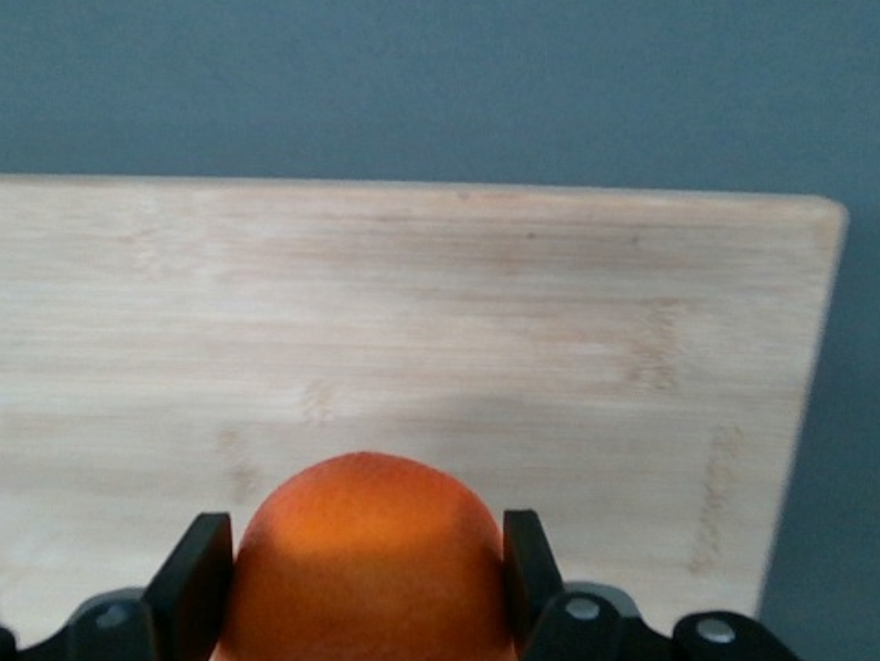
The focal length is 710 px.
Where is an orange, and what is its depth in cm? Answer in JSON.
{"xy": [364, 628], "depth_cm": 13.0}
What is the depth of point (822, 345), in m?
0.265
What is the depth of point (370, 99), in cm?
24.3
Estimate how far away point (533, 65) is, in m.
0.237
